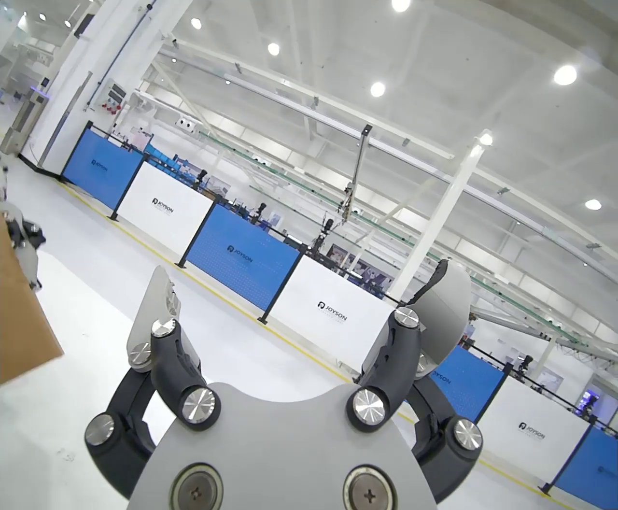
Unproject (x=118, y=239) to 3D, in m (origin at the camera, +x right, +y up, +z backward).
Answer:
(-2.030, 0.098, -2.749)

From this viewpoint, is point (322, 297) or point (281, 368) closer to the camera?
point (281, 368)

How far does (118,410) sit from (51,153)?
14.580 ft

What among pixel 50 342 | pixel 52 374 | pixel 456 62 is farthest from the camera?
pixel 456 62

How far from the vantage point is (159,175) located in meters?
3.10

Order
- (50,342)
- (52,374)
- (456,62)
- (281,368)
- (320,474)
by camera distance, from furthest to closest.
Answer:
(456,62)
(281,368)
(52,374)
(50,342)
(320,474)

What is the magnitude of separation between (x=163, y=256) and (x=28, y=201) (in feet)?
4.56

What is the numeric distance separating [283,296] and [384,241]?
3.00 m

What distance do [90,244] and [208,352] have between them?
160.4 cm

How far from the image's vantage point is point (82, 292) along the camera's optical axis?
0.62m

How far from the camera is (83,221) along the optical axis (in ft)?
8.72

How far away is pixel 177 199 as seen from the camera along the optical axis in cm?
305.1

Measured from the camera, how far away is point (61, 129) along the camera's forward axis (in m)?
2.94

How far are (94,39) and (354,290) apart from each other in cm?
463.0

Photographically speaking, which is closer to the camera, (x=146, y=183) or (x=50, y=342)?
(x=50, y=342)

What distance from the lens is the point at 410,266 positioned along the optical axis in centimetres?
266.0

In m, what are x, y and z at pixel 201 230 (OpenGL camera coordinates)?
(-1.167, 0.219, -2.996)

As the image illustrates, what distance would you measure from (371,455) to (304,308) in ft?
9.30

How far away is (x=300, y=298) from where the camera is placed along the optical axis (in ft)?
9.23

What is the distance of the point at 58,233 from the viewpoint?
2.12 m

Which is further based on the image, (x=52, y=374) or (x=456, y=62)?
(x=456, y=62)

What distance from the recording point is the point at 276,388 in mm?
1887

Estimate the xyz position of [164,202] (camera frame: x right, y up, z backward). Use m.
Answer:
(-1.666, 0.583, -3.068)
